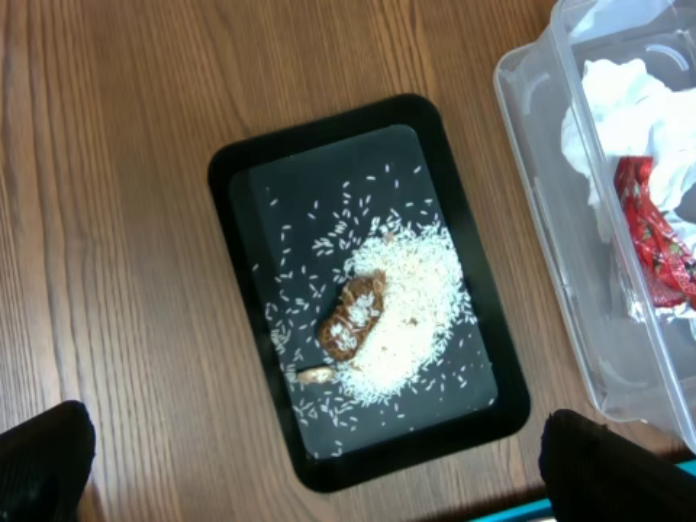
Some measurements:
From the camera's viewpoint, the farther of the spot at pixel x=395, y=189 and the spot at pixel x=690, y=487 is the spot at pixel x=395, y=189.
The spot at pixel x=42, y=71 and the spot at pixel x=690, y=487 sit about forty-eight centimetres from each other.
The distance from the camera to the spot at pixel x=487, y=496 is thirty-nine centimetres.
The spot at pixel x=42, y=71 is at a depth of thirty-nine centimetres.
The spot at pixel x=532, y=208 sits forty-one centimetres from the camera.
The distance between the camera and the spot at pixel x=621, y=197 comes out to thirty-eight centimetres.
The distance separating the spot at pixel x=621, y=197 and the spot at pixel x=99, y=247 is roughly forty-three centimetres.
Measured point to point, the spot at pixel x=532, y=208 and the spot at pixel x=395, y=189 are twelve centimetres apart.
